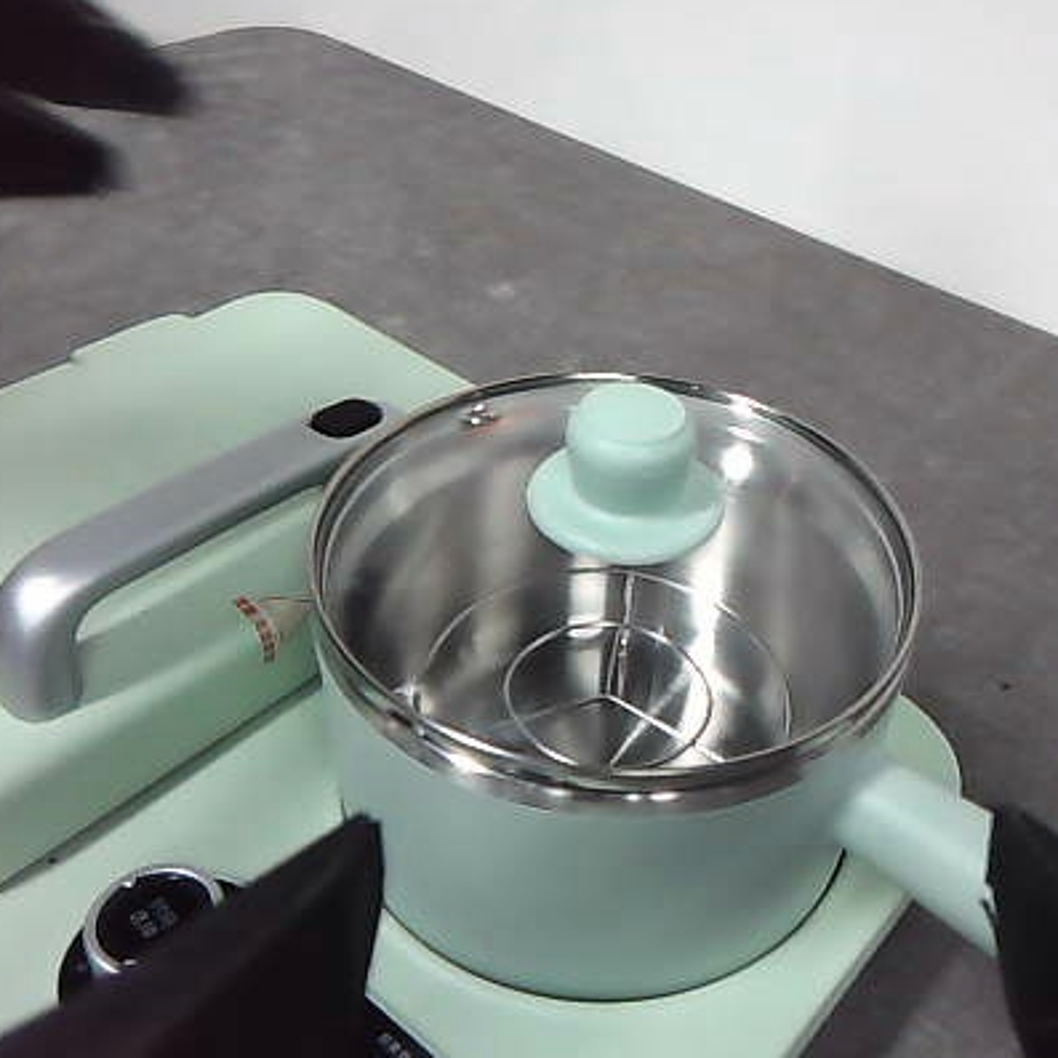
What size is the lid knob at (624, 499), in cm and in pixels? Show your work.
Physical span ≈ 4.2 cm
Edges: (581, 400), (652, 561)
Span in the image = √((652 - 581)² + (561 - 400)²) = 176 px
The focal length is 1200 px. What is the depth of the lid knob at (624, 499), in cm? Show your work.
Distance = focal length · physical span / span in the image = 1200 · 4.2 / 176 = 28.6 cm
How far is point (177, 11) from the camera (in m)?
1.063
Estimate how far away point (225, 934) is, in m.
0.095
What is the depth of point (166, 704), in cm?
33.8
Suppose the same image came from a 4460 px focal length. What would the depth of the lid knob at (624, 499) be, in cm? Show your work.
Distance = focal length · physical span / span in the image = 4460 · 4.2 / 176 = 106.4 cm
